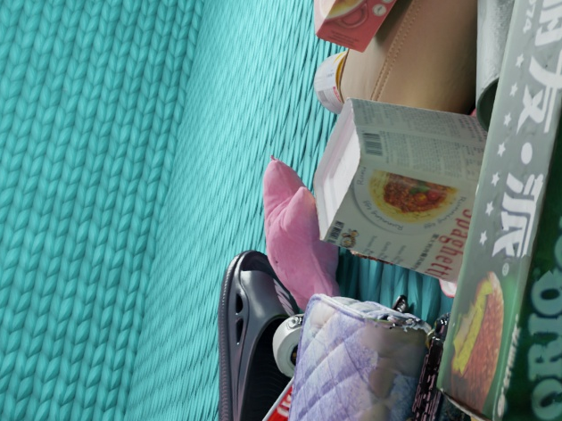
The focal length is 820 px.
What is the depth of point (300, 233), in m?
0.838
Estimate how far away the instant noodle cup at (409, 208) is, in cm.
56.5
